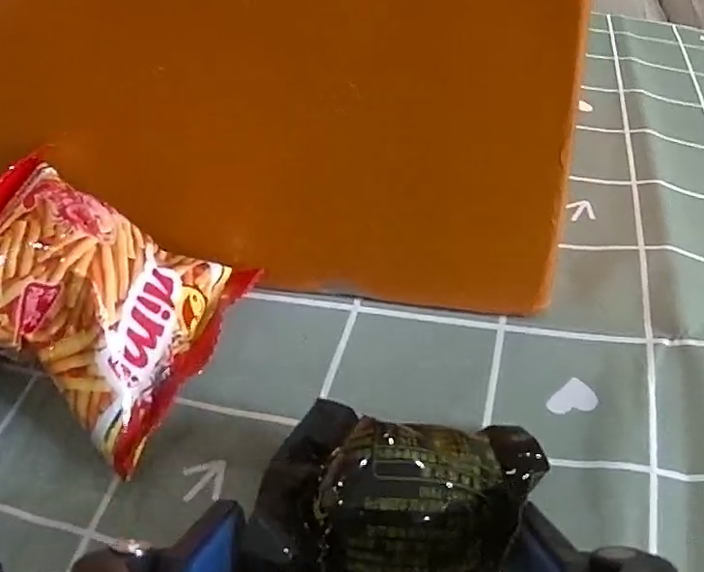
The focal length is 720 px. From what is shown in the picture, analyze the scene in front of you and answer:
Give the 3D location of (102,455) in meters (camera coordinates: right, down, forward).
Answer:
(-0.070, 0.046, 0.189)

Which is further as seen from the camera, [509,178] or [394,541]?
[509,178]

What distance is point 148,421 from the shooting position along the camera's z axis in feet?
0.589

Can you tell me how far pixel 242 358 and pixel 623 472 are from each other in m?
0.114

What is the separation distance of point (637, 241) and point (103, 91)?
0.187 meters

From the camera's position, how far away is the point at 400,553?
11.6cm

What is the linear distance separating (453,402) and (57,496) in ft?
0.368

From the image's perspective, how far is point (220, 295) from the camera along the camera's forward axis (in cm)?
21.7

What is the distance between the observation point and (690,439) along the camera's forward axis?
182mm

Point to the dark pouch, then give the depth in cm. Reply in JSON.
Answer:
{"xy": [388, 547], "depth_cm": 11.6}

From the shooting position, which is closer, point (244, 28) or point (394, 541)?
point (394, 541)

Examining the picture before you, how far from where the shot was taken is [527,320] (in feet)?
0.727

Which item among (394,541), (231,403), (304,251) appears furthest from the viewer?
(304,251)

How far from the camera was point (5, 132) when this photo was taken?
21.6 centimetres

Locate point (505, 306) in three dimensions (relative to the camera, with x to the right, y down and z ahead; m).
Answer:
(0.047, 0.006, 0.220)

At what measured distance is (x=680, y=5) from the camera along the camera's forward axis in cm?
51.5

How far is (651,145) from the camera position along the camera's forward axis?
0.306 m

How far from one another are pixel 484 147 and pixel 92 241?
0.343 feet
